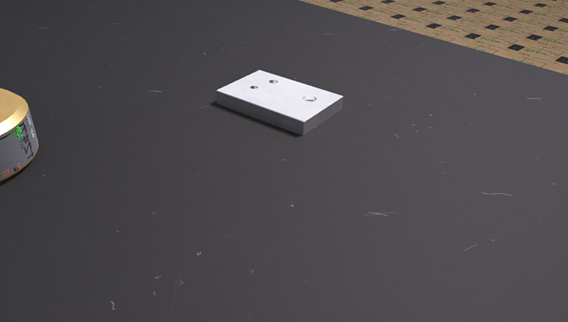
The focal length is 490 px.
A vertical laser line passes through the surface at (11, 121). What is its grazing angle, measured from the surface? 46°
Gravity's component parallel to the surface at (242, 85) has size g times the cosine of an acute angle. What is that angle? 90°
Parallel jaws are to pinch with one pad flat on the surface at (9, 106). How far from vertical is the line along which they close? 0°
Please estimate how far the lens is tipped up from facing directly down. 58°
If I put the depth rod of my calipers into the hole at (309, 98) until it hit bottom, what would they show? 0.4 cm
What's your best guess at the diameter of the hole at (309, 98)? 1.1 cm
